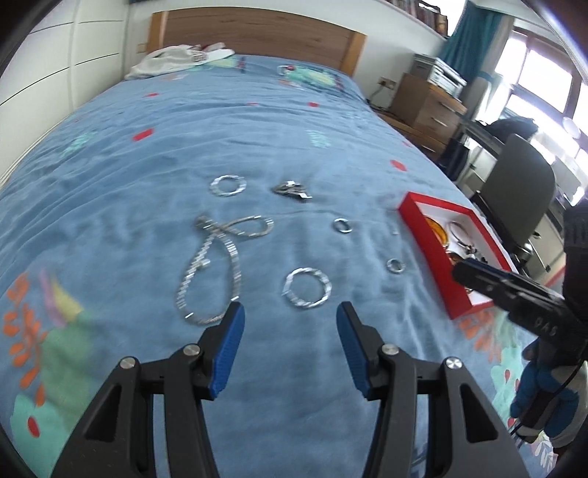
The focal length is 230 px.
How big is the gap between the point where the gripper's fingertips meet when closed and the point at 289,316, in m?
0.055

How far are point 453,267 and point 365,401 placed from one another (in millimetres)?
130

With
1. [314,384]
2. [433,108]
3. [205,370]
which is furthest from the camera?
[433,108]

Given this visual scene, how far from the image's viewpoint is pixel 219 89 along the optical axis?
0.598 m

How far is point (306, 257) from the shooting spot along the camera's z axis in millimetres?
220

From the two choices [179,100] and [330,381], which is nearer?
[330,381]

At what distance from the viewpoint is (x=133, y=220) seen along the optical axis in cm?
19.6

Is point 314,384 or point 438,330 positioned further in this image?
point 438,330

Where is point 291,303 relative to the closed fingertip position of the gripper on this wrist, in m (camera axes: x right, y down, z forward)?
(0.001, 0.013, 0.058)

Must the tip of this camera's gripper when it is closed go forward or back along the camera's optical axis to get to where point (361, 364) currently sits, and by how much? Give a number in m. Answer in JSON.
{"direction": "back", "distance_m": 0.057}

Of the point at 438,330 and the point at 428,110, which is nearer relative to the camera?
the point at 438,330

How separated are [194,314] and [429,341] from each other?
226mm

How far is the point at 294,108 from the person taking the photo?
56.1 cm

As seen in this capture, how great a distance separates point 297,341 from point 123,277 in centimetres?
16.3

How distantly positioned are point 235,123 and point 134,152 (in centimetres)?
21.2

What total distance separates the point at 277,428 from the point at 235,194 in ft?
0.784

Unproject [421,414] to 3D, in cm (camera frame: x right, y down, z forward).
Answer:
(12.1, 15.5, 13.8)

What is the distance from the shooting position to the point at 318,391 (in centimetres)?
14.6

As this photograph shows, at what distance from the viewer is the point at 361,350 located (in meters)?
0.077

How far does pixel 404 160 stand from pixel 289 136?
1.059 ft

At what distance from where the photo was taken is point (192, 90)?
557mm

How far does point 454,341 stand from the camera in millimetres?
193

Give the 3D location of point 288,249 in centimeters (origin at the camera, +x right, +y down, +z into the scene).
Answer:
(-0.2, 0.2, 22.3)

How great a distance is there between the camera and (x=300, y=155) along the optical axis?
13.96 inches

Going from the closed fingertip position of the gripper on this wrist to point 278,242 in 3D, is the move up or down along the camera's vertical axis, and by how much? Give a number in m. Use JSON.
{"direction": "up", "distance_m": 0.039}

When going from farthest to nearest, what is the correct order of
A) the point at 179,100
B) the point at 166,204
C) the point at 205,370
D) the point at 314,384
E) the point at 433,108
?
the point at 433,108
the point at 179,100
the point at 166,204
the point at 314,384
the point at 205,370

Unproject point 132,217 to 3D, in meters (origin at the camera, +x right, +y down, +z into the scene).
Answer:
(-0.170, -0.032, 0.198)
